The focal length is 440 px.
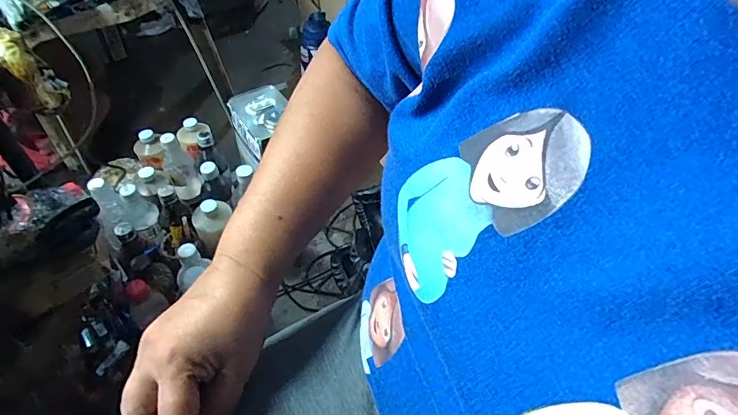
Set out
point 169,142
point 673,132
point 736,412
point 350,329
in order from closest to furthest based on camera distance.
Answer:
point 736,412, point 673,132, point 350,329, point 169,142

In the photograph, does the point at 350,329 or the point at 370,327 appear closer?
the point at 370,327

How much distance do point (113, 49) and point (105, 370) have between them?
3.383 feet

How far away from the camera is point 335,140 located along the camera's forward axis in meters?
0.320

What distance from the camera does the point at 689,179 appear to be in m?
0.132

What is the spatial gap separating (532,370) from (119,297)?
77.9 cm

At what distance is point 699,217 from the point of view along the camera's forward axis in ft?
0.410

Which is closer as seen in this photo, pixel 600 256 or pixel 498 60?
pixel 600 256

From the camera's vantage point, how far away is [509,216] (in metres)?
0.161

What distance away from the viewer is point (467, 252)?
167 millimetres

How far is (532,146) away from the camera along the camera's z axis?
0.539 ft

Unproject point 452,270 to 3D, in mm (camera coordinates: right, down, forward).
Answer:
(31, 24, 170)

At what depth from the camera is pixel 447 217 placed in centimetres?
17.6

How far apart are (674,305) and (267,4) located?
5.736 ft

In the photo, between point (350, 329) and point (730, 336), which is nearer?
point (730, 336)

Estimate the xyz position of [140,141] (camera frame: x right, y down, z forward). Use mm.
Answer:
(-494, -142, 906)

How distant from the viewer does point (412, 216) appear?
0.190 meters

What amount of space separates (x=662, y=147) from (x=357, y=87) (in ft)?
0.712

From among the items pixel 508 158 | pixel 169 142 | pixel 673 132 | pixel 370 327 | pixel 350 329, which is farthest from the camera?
pixel 169 142

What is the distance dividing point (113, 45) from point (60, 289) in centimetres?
108.3

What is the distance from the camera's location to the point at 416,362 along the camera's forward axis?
0.209 m

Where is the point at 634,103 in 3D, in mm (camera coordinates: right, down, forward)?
(84, -33, 147)

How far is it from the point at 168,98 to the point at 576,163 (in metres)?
1.340
